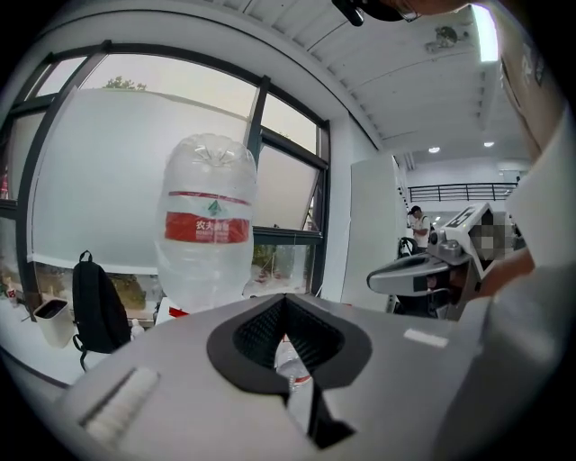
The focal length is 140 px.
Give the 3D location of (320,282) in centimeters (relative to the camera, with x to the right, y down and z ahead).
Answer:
(38.1, 58.3, 139.3)

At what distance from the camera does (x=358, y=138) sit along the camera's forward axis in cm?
143.7

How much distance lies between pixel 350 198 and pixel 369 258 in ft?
1.93

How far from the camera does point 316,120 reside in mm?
1429

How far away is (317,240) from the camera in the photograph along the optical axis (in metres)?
1.38

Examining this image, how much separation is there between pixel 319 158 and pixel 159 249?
151.9 cm

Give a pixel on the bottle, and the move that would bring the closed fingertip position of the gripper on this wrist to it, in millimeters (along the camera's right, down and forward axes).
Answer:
(208,230), offset (-162, -51, 139)

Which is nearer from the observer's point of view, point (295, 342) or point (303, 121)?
point (295, 342)

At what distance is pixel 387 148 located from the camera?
1.89 meters

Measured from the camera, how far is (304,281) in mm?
1556

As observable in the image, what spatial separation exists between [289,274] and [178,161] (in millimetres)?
1352

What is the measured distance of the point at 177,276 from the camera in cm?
22.6

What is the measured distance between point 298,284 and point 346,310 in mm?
1537

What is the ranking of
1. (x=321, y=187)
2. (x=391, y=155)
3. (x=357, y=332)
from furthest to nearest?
(x=321, y=187) → (x=391, y=155) → (x=357, y=332)

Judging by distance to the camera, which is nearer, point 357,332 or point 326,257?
point 357,332

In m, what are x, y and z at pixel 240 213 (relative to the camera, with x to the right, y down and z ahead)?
(-0.104, -0.034, 0.305)

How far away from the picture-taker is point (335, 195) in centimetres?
137.3

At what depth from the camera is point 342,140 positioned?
4.363 feet
